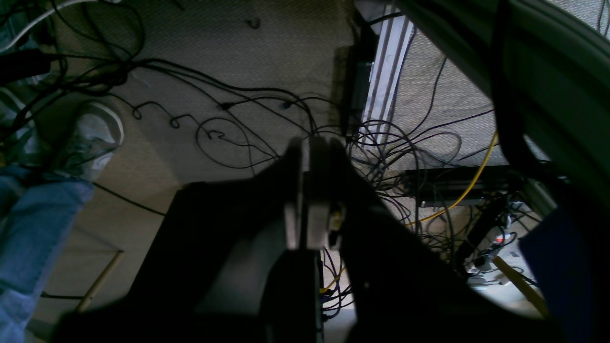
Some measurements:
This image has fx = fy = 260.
At what distance from the camera does the spot at pixel (237, 36) appear, in cm?
59.3 cm
between the spot at pixel (136, 78) and the spot at pixel (121, 224) which is further from camera
the spot at pixel (121, 224)
From where this photo was taken, how far away is the spot at pixel (465, 215), in cm?
97.6 cm
Can you measure the spot at pixel (237, 36) to the spot at pixel (465, 215), in cm?
96.8 cm
Determine the distance from the spot at pixel (50, 98) to the spot at pixel (481, 249). (in cm)
151.0 cm
